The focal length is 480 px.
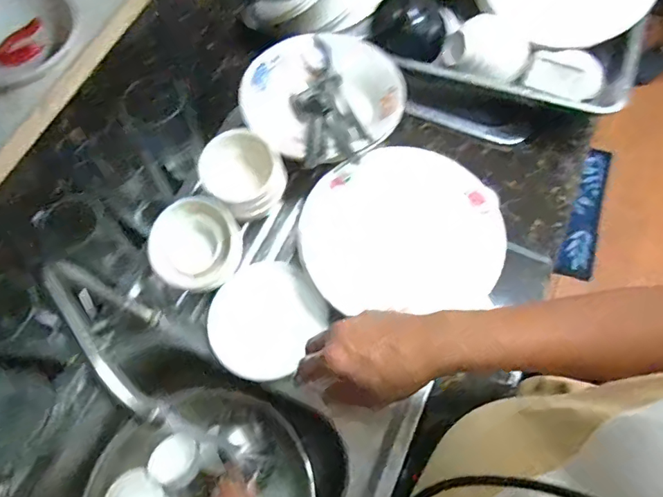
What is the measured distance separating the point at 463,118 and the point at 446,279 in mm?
275

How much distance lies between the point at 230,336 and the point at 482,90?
49.6 cm

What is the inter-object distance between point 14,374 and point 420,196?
0.527m

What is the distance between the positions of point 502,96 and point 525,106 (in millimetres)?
36

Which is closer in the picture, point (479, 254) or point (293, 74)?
point (479, 254)

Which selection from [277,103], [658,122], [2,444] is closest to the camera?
[2,444]

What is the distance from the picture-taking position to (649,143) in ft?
5.654

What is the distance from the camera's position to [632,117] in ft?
5.625

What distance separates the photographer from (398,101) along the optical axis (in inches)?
26.26

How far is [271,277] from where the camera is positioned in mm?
634

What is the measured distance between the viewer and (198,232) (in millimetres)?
615

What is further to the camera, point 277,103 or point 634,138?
point 634,138

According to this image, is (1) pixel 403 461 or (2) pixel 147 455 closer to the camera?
(1) pixel 403 461

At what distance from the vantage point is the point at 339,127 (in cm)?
65.2

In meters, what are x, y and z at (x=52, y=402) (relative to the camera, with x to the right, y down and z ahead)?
(-0.336, 0.185, 0.576)

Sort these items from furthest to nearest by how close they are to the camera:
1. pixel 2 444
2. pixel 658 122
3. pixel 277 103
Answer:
pixel 658 122, pixel 277 103, pixel 2 444

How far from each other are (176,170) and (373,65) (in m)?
0.328

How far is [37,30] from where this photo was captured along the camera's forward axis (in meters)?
0.339

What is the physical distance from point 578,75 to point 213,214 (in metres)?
0.531

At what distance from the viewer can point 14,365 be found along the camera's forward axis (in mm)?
546

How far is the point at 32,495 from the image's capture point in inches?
23.23

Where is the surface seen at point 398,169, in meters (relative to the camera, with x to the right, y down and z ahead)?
(0.091, -0.106, 0.644)

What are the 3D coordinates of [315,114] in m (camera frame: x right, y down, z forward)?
(-0.022, -0.188, 0.674)
